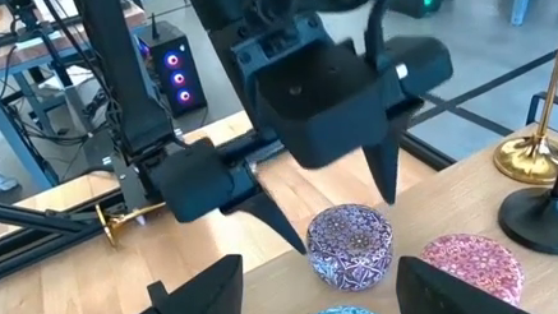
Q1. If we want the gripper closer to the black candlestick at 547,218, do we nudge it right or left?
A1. Right.

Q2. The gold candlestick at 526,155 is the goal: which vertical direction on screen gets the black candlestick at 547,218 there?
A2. Up.

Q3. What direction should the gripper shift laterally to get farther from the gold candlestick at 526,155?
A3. Left.

